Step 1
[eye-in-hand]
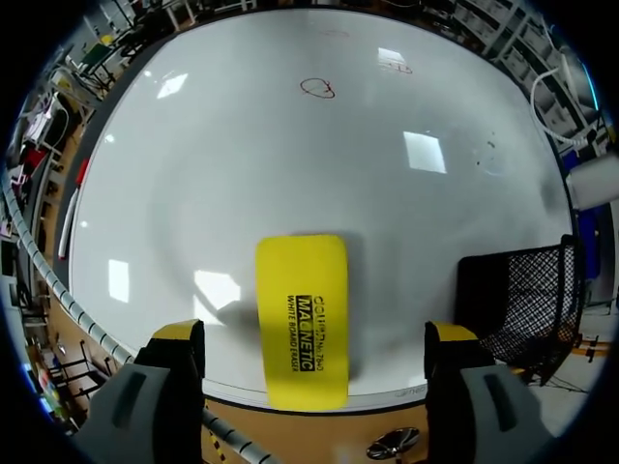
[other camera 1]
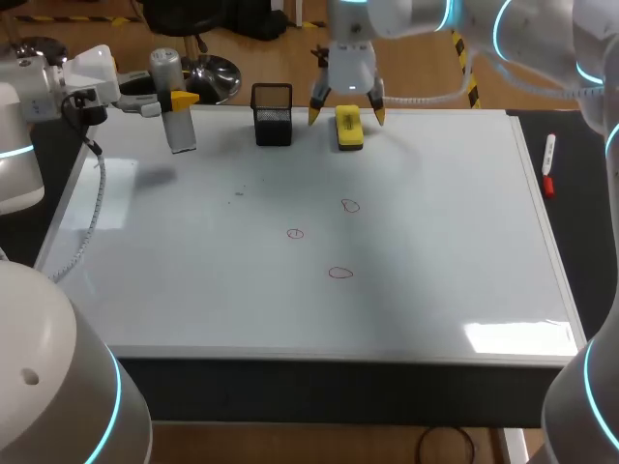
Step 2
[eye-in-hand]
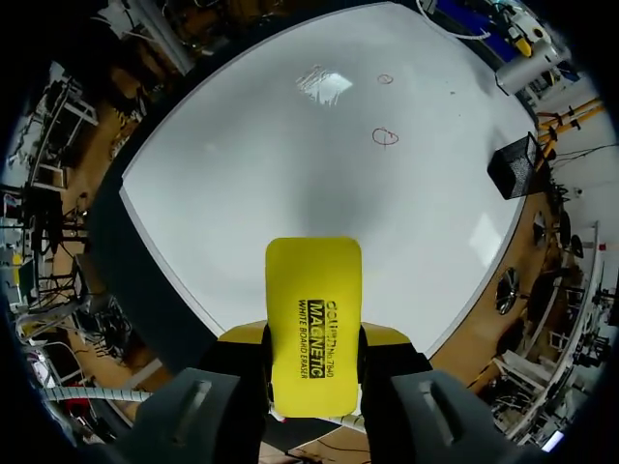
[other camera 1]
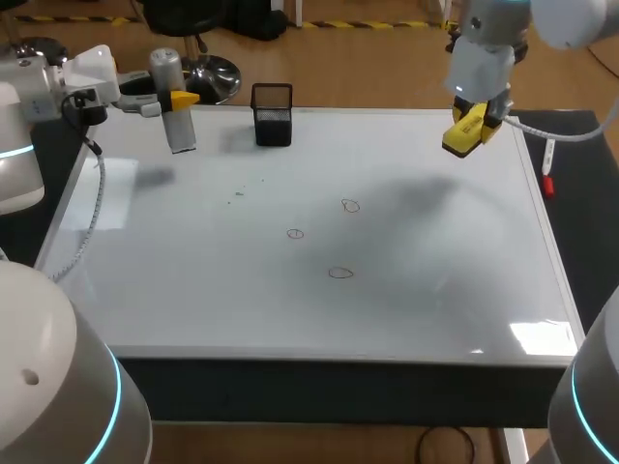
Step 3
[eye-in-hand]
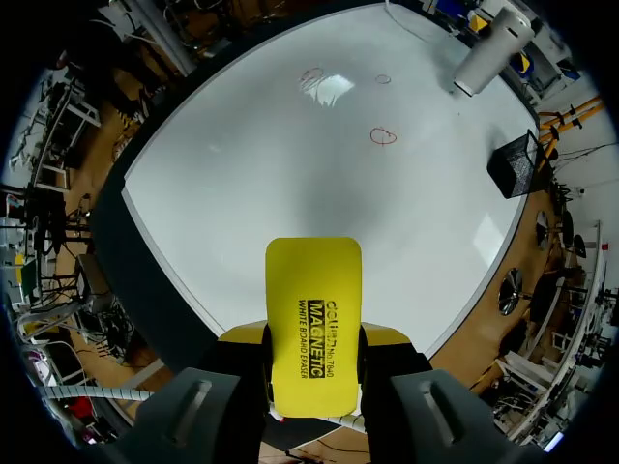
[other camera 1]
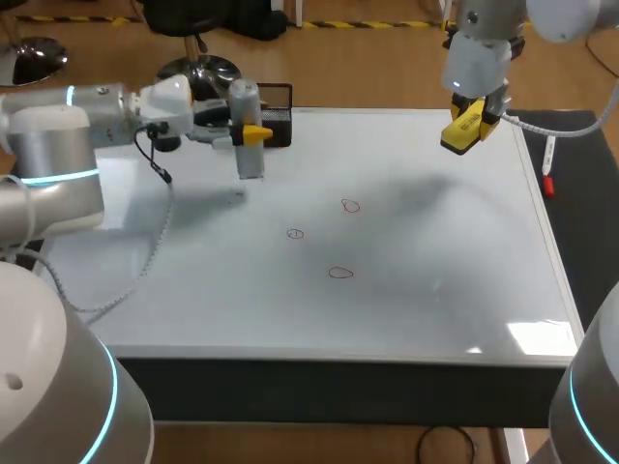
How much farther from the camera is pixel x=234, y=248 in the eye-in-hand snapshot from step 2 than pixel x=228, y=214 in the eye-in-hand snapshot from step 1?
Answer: 101 millimeters
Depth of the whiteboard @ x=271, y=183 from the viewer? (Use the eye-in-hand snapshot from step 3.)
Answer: About 243 millimeters
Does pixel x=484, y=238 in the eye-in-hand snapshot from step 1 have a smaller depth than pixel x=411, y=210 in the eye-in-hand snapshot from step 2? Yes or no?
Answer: Yes
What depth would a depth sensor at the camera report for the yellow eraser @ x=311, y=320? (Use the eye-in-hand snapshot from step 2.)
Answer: About 94 millimeters
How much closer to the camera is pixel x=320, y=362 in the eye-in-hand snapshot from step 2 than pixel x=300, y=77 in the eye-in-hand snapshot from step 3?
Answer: 157 millimeters
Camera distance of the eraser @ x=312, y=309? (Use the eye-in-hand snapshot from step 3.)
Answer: About 95 millimeters
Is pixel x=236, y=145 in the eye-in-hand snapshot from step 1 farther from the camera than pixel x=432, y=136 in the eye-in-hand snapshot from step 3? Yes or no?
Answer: No
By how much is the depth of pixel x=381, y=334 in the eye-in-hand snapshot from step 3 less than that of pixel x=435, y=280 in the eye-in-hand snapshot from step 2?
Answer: 148 millimeters
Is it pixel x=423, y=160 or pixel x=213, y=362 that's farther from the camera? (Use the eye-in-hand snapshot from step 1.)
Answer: Pixel x=423, y=160
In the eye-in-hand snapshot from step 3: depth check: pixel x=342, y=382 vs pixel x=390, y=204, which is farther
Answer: Pixel x=390, y=204
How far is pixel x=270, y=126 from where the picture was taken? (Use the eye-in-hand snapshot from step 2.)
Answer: About 243 millimeters
